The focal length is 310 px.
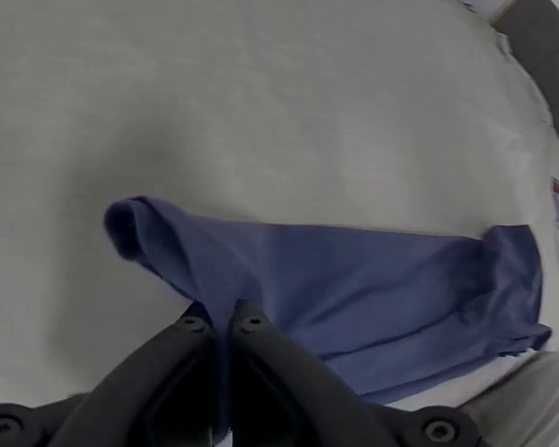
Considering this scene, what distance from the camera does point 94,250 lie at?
203mm

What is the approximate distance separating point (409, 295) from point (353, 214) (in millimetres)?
103

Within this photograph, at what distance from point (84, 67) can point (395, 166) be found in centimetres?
36.7

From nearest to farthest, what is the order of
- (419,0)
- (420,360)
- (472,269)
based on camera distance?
(420,360) < (472,269) < (419,0)

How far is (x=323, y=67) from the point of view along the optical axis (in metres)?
0.36

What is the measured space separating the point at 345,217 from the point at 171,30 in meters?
0.28

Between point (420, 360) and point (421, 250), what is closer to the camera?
point (420, 360)

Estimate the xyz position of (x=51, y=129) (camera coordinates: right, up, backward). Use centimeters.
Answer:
(-19.0, 7.3, -20.3)

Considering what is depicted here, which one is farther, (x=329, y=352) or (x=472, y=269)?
(x=472, y=269)

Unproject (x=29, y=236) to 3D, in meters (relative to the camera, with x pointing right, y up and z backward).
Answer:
(-0.184, -0.018, -0.181)

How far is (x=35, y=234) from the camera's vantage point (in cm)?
18.4

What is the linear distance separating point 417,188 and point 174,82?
31.5cm

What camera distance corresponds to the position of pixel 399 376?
27.3 cm

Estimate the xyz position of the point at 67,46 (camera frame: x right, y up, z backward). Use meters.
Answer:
(-0.209, 0.172, -0.222)

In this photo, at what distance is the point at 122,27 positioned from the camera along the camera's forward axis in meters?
0.25

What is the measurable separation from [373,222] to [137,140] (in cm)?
24.9

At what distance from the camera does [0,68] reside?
7.29 inches

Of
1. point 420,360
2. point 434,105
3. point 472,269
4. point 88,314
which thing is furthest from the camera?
point 434,105

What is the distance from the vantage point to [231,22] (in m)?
0.32

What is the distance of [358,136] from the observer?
35.3cm

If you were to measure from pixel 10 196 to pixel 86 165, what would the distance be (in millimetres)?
69

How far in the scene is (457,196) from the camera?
415 mm

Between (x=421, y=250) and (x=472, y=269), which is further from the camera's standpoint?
(x=472, y=269)
